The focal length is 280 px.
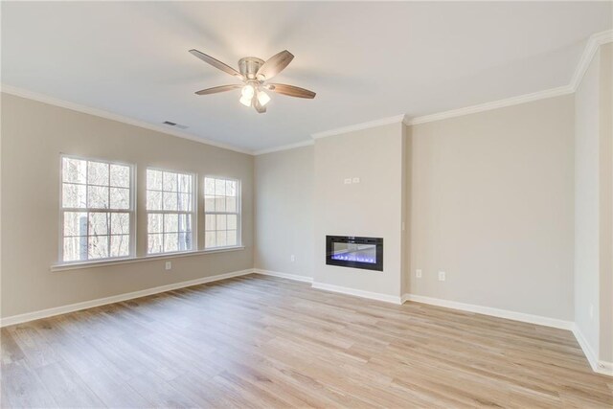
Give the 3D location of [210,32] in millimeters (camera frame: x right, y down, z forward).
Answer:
(-762, -1365, 2238)

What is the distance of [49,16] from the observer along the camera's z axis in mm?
2068

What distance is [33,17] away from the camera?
6.82ft

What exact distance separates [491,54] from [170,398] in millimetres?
3795

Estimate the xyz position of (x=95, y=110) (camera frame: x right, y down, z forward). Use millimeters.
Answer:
(-2936, -1305, 3930)

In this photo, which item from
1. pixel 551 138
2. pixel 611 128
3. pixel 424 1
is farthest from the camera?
pixel 551 138

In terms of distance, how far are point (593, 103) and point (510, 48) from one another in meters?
0.90

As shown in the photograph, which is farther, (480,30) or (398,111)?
(398,111)

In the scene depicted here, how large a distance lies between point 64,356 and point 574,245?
526 centimetres

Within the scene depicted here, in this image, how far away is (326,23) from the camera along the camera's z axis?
213cm

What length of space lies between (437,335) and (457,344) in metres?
0.23

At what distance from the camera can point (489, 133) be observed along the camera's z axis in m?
3.67

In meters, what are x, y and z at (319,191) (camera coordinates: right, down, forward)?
(0.23, -0.24, 5.01)

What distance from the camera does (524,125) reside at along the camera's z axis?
3.45 m

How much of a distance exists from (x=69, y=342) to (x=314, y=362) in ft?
8.05

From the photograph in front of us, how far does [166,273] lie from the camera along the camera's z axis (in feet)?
15.7

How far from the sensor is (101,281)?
13.1 feet

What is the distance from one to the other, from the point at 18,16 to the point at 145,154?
2.56 meters

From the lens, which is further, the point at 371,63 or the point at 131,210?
the point at 131,210

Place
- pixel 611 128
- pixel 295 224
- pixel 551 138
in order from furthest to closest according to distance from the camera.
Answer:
pixel 295 224 → pixel 551 138 → pixel 611 128

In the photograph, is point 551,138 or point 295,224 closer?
point 551,138

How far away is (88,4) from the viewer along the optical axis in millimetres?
1943

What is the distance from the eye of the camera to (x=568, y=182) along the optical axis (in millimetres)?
3191
